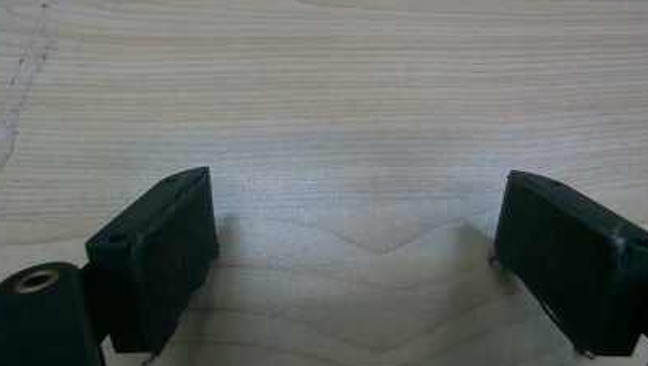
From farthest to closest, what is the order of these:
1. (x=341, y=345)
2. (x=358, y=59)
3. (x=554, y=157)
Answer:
(x=358, y=59) > (x=554, y=157) > (x=341, y=345)

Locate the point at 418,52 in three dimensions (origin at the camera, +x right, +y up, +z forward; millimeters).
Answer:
(38, 52, 139)

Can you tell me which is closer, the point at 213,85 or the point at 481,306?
the point at 481,306

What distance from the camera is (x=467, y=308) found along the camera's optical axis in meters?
0.102

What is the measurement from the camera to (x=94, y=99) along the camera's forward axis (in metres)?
0.131

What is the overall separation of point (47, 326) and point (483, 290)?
4.03 inches

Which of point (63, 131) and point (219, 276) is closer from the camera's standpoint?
point (219, 276)

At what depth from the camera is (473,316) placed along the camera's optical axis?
0.101 meters

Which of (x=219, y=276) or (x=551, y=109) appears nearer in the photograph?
(x=219, y=276)

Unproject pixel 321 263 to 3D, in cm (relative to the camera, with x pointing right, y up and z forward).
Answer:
(-0.1, -2.4, 10.6)

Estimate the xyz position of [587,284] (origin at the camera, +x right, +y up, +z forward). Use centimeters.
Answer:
(5.1, -1.9, 6.7)

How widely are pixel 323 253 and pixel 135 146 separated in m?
0.076

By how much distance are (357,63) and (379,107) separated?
2.3cm

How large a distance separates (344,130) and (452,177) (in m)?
0.040

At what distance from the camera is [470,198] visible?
11.3 centimetres

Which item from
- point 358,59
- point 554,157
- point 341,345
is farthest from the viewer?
point 358,59

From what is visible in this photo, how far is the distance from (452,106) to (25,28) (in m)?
0.178

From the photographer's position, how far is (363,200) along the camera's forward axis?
114 mm

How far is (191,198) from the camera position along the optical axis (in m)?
0.077

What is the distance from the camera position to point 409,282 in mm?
104

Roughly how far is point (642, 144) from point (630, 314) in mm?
86

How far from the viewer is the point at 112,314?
63 millimetres

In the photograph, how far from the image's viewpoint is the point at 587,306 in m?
0.067
